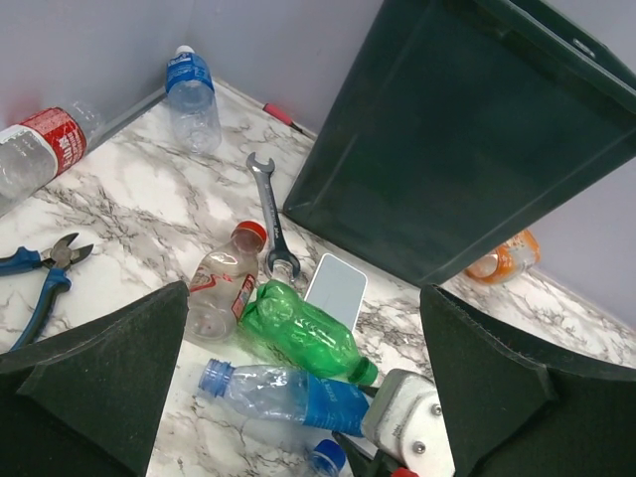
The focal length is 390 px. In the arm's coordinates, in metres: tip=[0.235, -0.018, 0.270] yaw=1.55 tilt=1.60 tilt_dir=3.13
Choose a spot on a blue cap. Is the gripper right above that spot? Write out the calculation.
Blue cap: at (217, 373)
Where the gripper would land: (178, 451)
Gap right in the picture ≈ 0.014 m
Gap up in the picture ≈ 0.058 m
Picture right, in the arm's axes = (cos(yaw), sin(yaw)) = (cos(1.55), sin(1.55)) = (0.021, 1.000)
Picture up, in the arm's axes = (-sin(yaw), cos(yaw)) = (-1.000, 0.021)
Move = gap right · picture right + gap up · picture up = 0.014 · (0.021, 1.000) + 0.058 · (-1.000, 0.021) = (-0.058, 0.015) m
New position = tip + move = (0.235, -0.018) + (-0.058, 0.015) = (0.177, -0.003) m
Distance to move = √((-0.058)² + 0.015²) = 0.060 m
Lined up (within 0.02 m)? 0.060 ≥ 0.02, so no
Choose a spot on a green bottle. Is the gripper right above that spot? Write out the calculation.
Green bottle: at (316, 342)
Where the gripper would land: (178, 451)
Gap right in the picture ≈ 0.105 m
Gap up in the picture ≈ 0.102 m
Picture right, in the arm's axes = (cos(yaw), sin(yaw)) = (cos(1.55), sin(1.55)) = (0.021, 1.000)
Picture up, in the arm's axes = (-sin(yaw), cos(yaw)) = (-1.000, 0.021)
Move = gap right · picture right + gap up · picture up = 0.105 · (0.021, 1.000) + 0.102 · (-1.000, 0.021) = (-0.100, 0.107) m
New position = tip + move = (0.235, -0.018) + (-0.100, 0.107) = (0.135, 0.089) m
Distance to move = √((-0.100)² + 0.107²) = 0.146 m
Lined up (within 0.02 m)? 0.146 ≥ 0.02, so no
